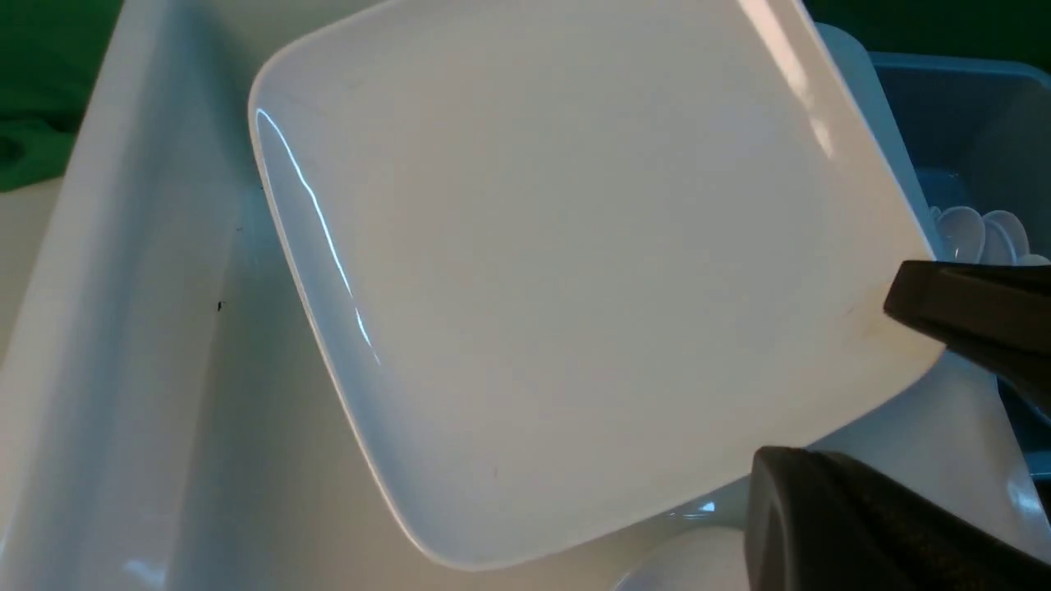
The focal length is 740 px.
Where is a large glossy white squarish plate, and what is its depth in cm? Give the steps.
Location: (575, 287)
Opposite edges: (318, 341), (863, 118)
Apparent size = √((863 − 318)² + (341 − 118)²) = 589 px
Physical size ≈ 24.2 cm
Distance from the camera = focal length × physical size ÷ apparent size = 740 × 24.2 ÷ 589 = 30.4 cm
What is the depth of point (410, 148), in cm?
32.2
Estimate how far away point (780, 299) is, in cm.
31.0
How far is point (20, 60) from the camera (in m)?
0.441
